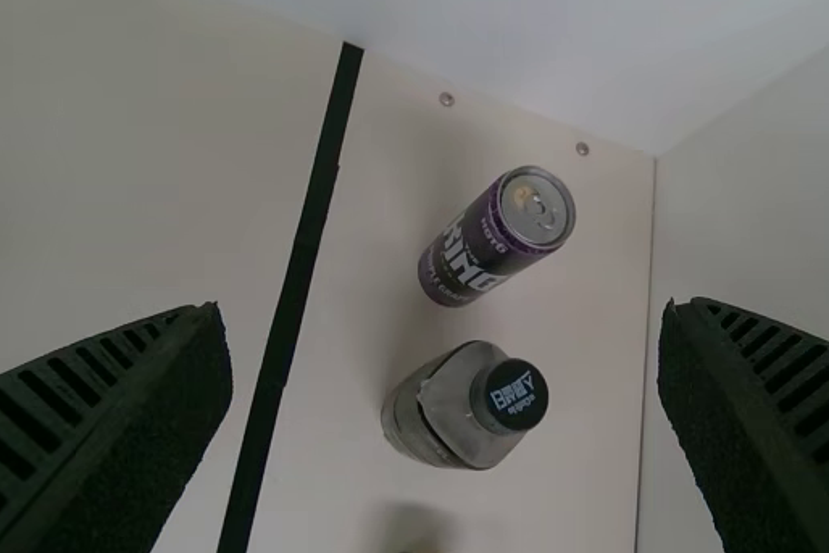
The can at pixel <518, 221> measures 5.2 centimetres across.
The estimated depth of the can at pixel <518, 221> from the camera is 38.1 centimetres.
